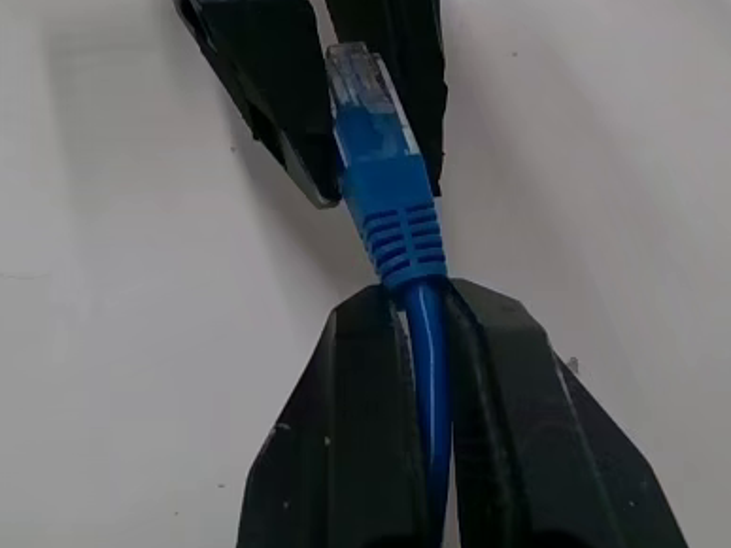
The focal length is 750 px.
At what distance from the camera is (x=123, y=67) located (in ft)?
0.565

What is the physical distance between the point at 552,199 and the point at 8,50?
0.131 meters

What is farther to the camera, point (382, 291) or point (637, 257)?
point (637, 257)

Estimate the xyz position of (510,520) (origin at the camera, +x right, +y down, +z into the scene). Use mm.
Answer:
(12, 21, 64)

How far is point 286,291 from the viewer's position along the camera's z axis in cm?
14.7

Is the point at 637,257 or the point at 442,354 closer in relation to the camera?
the point at 442,354

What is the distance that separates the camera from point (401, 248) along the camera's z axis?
0.096 m

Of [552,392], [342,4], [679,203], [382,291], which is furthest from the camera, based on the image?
[679,203]

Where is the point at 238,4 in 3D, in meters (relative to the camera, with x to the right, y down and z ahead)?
(-0.018, -0.039, 0.106)

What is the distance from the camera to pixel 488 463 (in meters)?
0.069

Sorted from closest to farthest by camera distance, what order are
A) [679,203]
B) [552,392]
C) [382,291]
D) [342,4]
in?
[552,392]
[382,291]
[342,4]
[679,203]

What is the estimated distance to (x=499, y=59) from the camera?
185 mm

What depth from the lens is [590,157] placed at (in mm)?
172

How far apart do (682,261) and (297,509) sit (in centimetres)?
12.4

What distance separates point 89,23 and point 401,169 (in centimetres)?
11.4

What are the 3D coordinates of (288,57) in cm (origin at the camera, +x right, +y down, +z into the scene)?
(-1.1, -3.2, 10.8)

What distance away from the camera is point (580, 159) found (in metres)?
0.172

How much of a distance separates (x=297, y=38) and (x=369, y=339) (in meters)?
0.051

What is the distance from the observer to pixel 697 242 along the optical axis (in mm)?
164

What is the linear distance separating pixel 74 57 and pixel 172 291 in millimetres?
69

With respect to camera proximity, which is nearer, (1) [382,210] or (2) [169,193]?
(1) [382,210]

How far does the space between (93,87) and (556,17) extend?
0.389 ft

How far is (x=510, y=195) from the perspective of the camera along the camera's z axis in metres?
0.164
